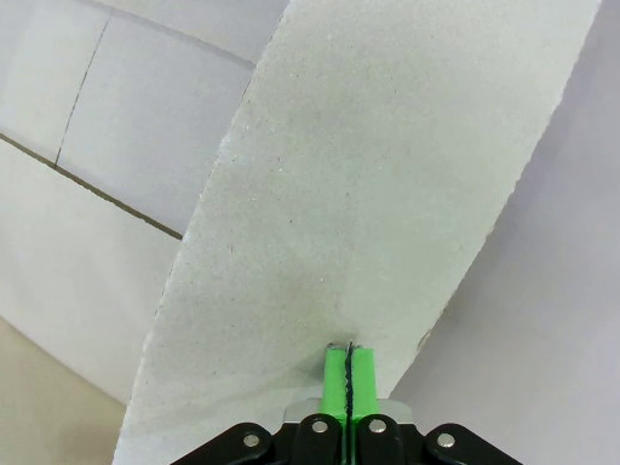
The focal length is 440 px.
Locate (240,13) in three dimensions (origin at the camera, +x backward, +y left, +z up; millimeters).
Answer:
(-195, 35, 107)

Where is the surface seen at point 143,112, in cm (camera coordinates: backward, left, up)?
(-21.2, 8.6, 6.3)

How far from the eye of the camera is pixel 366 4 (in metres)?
0.11

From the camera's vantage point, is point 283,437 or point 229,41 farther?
point 229,41

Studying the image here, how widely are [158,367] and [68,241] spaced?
140 millimetres

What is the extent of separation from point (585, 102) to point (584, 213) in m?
0.06

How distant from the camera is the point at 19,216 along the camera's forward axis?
0.772ft

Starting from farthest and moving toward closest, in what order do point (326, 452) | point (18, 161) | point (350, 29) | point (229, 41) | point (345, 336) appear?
1. point (18, 161)
2. point (229, 41)
3. point (345, 336)
4. point (350, 29)
5. point (326, 452)

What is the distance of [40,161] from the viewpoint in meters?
0.23

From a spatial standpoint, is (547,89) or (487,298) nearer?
(547,89)

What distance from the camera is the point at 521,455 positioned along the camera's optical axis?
0.22 meters

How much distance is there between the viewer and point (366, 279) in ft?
0.44

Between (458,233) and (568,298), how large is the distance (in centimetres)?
11.7

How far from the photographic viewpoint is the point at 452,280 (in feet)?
0.44

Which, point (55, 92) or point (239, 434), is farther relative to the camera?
point (55, 92)

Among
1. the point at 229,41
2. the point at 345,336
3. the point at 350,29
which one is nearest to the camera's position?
the point at 350,29

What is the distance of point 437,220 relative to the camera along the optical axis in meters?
0.13

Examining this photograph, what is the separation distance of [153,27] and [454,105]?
0.539 feet

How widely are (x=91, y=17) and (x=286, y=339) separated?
20.6 centimetres

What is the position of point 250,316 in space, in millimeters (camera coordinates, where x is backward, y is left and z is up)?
(-131, 18, -25)

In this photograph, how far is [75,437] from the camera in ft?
0.69

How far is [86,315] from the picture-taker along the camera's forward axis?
24.1 cm

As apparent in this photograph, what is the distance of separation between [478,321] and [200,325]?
5.60 inches
